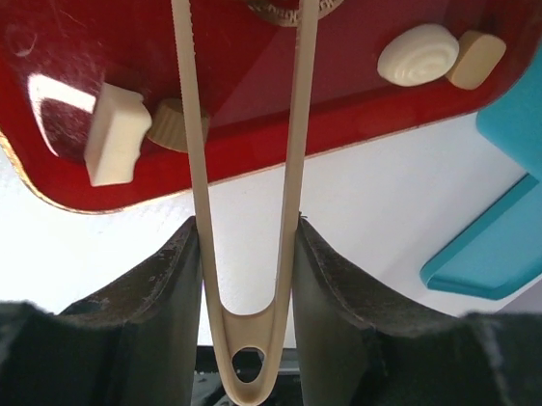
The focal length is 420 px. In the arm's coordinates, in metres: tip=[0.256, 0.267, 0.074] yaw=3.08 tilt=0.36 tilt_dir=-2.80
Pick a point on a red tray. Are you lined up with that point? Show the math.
Red tray: at (51, 29)
Going straight down, the gripper lands at: (206, 128)
Offset right in the image ≈ -0.050 m
Offset up in the image ≈ 0.054 m
Image right, in the arm's axes = (cos(yaw), sin(yaw)) = (cos(3.08), sin(3.08)) = (-0.998, 0.062)
Image up, in the arm's axes = (-sin(yaw), cos(yaw)) = (-0.062, -0.998)
Move = offset right * image right + offset up * image up = -0.050 * (-0.998, 0.062) + 0.054 * (-0.062, -0.998) = (0.047, -0.057) m
Goal = tip + move = (0.256, 0.267) + (0.047, -0.057) = (0.303, 0.210) m
Distance to move = sqrt(0.047^2 + (-0.057)^2) = 0.074 m
Lined up (within 0.02 m)? 0.074 >= 0.02, so no
